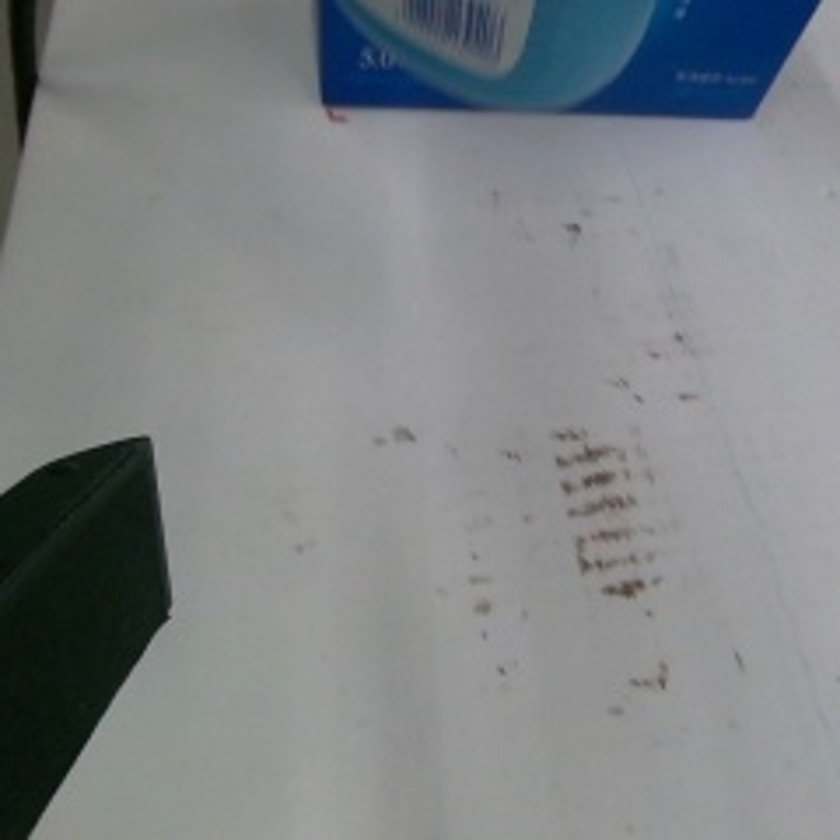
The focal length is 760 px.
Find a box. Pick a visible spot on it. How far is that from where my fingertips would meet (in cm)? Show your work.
Where the fingertips would meet: pixel (517, 463), depth ≈ 11.2 cm
Box: pixel (589, 57), depth ≈ 38.7 cm
Ahead = object depth - fingertip depth = 38.7 - 11.2 = 27.5 cm
Right of the fingertips ≈ 5.9 cm
Down from the fingertips ≈ -19.1 cm
Total distance = √(ahead² + right² + down²) = √(27.5² + 5.9² + (-19.1)²) = 34.0 cm
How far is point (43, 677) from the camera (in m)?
0.068
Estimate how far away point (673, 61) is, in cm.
39.5
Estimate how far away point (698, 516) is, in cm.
30.4
